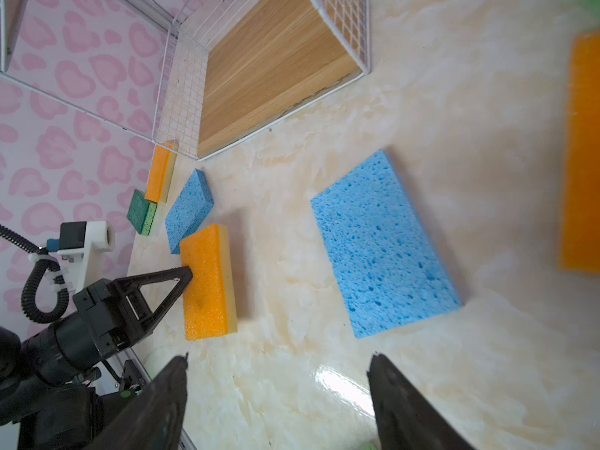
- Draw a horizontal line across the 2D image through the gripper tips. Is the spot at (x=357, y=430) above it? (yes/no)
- No
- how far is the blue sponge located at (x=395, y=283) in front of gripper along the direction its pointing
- 3.1 inches
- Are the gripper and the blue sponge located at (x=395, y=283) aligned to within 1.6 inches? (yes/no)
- No
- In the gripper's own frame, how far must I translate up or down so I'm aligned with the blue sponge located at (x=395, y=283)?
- 1.0 inches down
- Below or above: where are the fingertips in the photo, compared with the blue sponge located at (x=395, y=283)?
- Below
